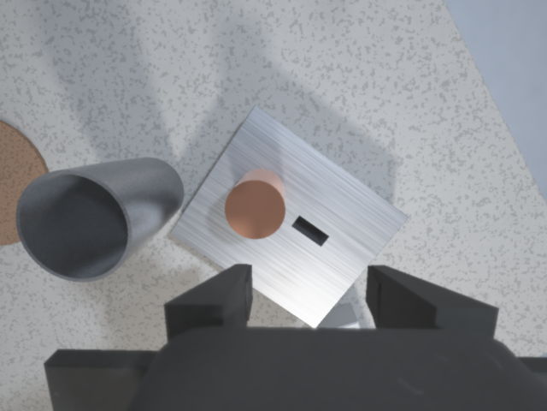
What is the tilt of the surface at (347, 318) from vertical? about 0°
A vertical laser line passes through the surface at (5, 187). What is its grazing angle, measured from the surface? about 90°
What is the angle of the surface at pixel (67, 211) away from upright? about 1°
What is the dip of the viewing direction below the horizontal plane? about 76°
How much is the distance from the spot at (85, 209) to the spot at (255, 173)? about 0.107m
